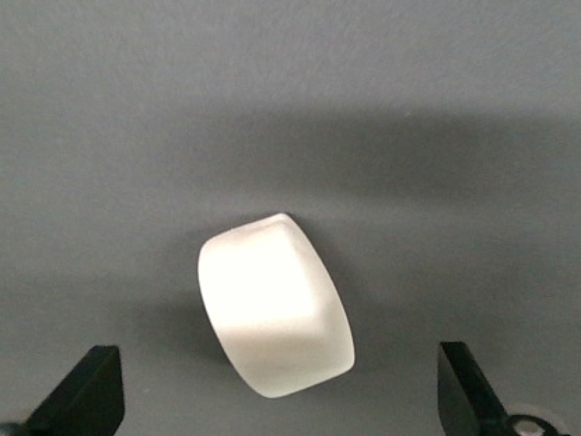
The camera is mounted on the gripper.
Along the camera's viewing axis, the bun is 17.0 cm out.
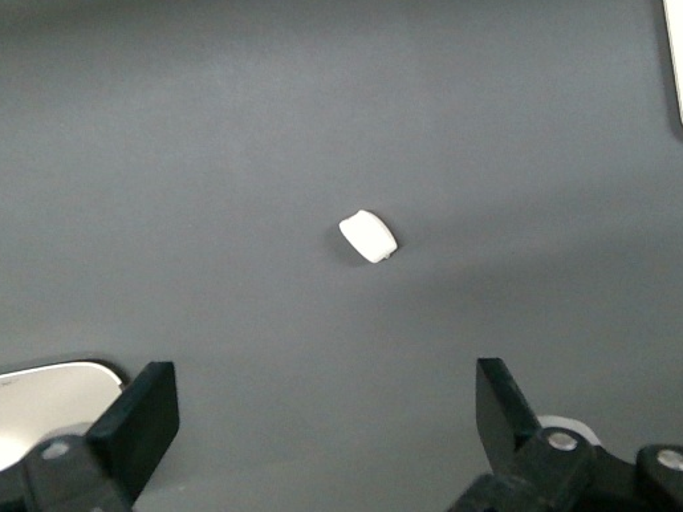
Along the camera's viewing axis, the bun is 55.0 cm out.
